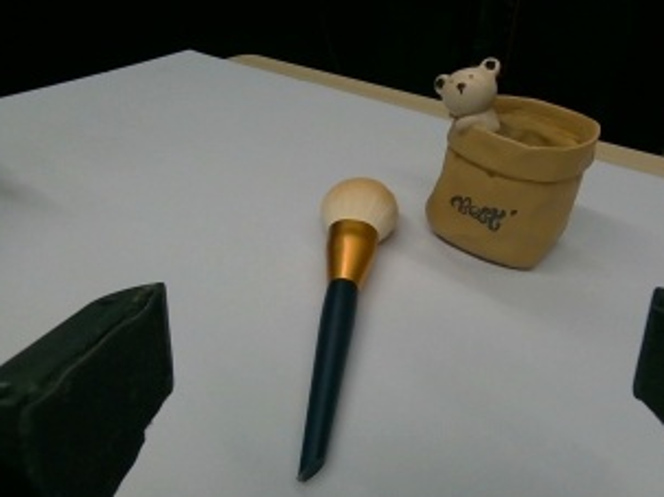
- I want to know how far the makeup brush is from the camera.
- I'd say 10.9 in.
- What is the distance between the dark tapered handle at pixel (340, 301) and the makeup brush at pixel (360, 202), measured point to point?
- My estimate is 2.9 in.
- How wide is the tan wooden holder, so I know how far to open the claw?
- Close to 2.8 in.
